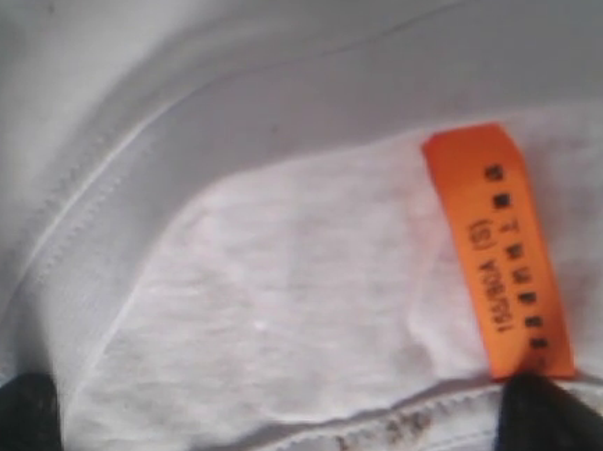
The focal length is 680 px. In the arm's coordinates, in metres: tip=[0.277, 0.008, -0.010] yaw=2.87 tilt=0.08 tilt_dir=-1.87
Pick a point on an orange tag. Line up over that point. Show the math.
Orange tag: pixel (476, 163)
Where the gripper would land: (285, 417)
Error right in the picture ≈ 0.027 m
Error up in the picture ≈ 0.048 m
Picture right, in the arm's axes = (cos(yaw), sin(yaw)) = (cos(2.87), sin(2.87)) = (-0.963, 0.268)
Picture up, in the arm's axes = (-sin(yaw), cos(yaw)) = (-0.268, -0.963)
Move = error right × picture right + error up × picture up = 0.027 × (-0.963, 0.268) + 0.048 × (-0.268, -0.963) = (-0.039, -0.039) m
Target = tip + move = (0.277, 0.008) + (-0.039, -0.039) = (0.238, -0.031) m
Distance to move = √((-0.039)² + (-0.039)²) = 0.055 m
Already lined up (within 0.02 m)? 0.055 ≥ 0.02, so no
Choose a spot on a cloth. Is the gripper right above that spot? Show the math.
Cloth: pixel (59, 93)
Where the gripper would land: (285, 417)
Error right in the picture ≈ -0.036 m
Error up in the picture ≈ 0.056 m
Picture right, in the arm's axes = (cos(yaw), sin(yaw)) = (cos(2.87), sin(2.87)) = (-0.963, 0.268)
Picture up, in the arm's axes = (-sin(yaw), cos(yaw)) = (-0.268, -0.963)
Move = error right × picture right + error up × picture up = -0.036 × (-0.963, 0.268) + 0.056 × (-0.268, -0.963) = (0.020, -0.064) m
Target = tip + move = (0.277, 0.008) + (0.020, -0.064) = (0.297, -0.056) m
Distance to move = √(0.020² + (-0.064)²) = 0.067 m
Lined up (within 0.02 m)? 0.067 ≥ 0.02, so no
